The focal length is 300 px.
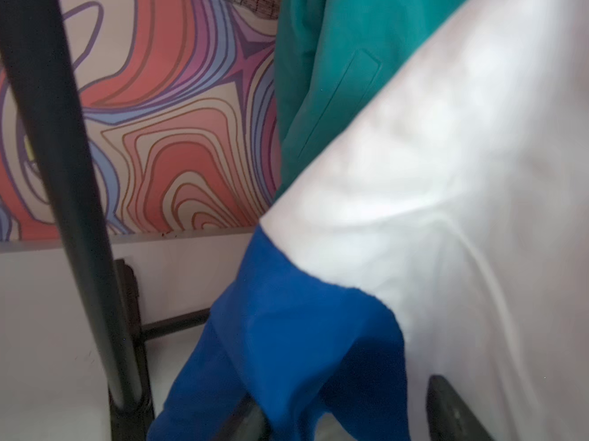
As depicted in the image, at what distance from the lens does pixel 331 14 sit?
7.94 inches

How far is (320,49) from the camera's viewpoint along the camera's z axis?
0.213m

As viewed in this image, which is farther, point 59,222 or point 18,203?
point 18,203

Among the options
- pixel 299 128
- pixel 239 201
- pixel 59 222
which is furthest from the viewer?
pixel 239 201

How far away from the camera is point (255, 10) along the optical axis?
43.3cm

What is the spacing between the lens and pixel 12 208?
49.6cm

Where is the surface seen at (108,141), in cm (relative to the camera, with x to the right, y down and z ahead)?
(-25.6, -10.5, 48.3)

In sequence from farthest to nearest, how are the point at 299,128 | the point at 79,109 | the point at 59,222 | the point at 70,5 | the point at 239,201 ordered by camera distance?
the point at 239,201, the point at 70,5, the point at 299,128, the point at 59,222, the point at 79,109

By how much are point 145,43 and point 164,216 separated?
0.263 metres

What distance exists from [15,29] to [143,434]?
1.071ft

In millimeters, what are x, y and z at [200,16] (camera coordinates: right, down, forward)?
(-117, -249, 423)

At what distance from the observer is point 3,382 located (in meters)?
0.373

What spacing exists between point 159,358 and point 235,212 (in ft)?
0.929

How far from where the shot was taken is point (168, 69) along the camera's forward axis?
450 mm

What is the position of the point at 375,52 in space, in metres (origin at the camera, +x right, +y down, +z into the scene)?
(0.060, -0.114, 0.210)

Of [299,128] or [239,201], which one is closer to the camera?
[299,128]

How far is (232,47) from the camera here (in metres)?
0.456

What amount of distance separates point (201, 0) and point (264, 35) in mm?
87

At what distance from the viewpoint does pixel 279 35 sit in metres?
0.268

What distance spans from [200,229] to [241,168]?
14.2cm

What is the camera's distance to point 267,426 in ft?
0.280

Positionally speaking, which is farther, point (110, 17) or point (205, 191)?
point (205, 191)

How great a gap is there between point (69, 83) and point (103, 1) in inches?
12.63
